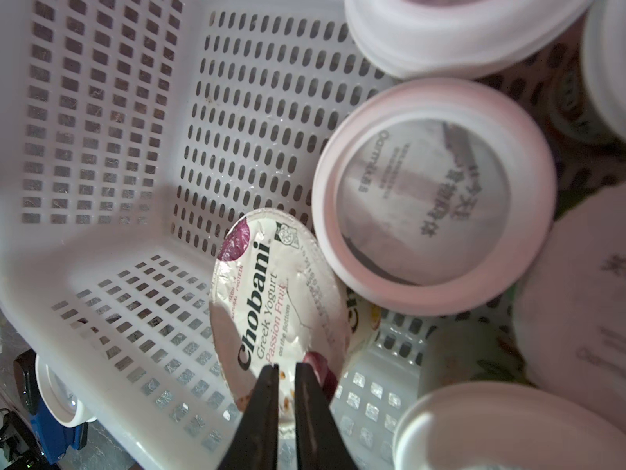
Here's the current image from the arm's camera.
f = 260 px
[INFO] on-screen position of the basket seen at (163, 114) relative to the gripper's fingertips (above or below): above
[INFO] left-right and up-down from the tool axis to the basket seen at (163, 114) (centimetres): left by 9.7, up by 7.0
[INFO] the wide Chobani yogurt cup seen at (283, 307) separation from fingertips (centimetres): 2.9
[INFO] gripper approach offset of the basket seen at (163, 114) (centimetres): 16.5
